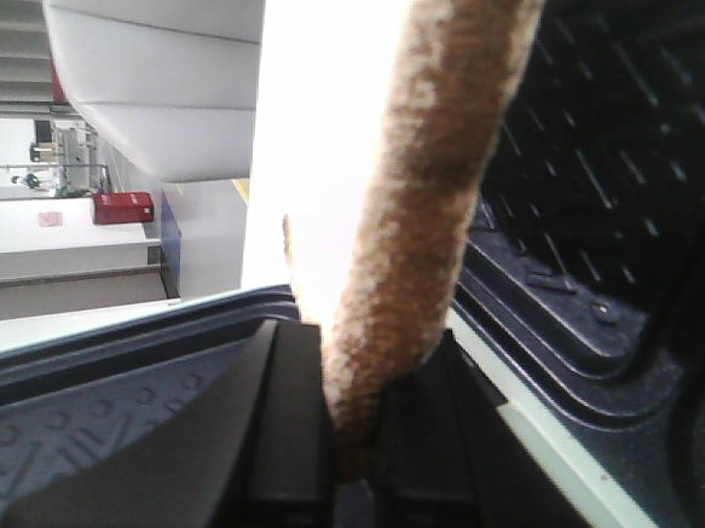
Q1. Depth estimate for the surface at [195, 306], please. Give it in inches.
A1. about 8.5 in

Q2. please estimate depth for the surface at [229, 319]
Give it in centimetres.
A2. about 21.1 cm

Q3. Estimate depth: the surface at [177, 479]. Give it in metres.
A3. about 0.070 m

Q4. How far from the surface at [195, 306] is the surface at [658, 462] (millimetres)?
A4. about 152 mm

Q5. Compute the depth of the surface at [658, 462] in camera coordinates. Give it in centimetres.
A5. about 13.1 cm

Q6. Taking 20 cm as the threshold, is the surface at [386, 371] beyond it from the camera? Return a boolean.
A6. false

